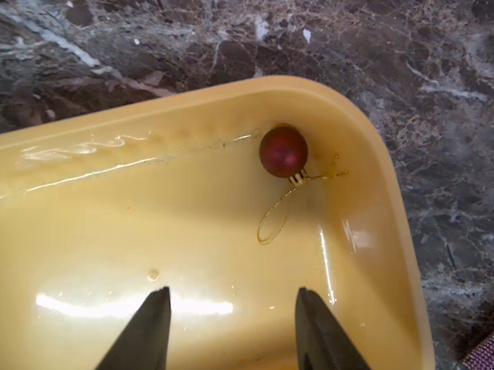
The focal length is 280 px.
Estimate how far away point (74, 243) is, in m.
0.166
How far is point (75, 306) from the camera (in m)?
0.165
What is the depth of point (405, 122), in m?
0.189
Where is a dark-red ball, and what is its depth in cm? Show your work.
Pixel: (284, 146)
Opposite edges: (259, 151), (307, 151)
Size in pixels = 307 - 259 = 48 px
Real size: about 2.7 cm
Distance from the camera = focal length * real size / size in pixels = 280 * 2.7 / 48 = 15.8 cm
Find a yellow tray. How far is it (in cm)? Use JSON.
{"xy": [4, 243], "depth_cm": 16.3}
